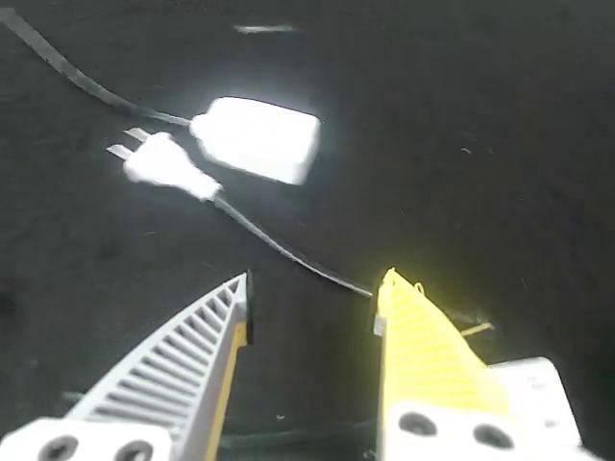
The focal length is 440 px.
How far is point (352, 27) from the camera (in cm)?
27.5
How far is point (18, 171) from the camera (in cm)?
21.4
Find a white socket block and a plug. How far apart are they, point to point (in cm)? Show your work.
White socket block: pixel (259, 138), depth ~ 20.3 cm
Plug: pixel (159, 162), depth ~ 20.7 cm
Gap across the image ~ 4.9 cm
Depth gap = 20.7 - 20.3 = 0.4 cm
Distance = sqrt(gap across the image**2 + depth gap**2) = sqrt(4.9**2 + 0.4**2) = 4.9 cm
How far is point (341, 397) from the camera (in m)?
0.173
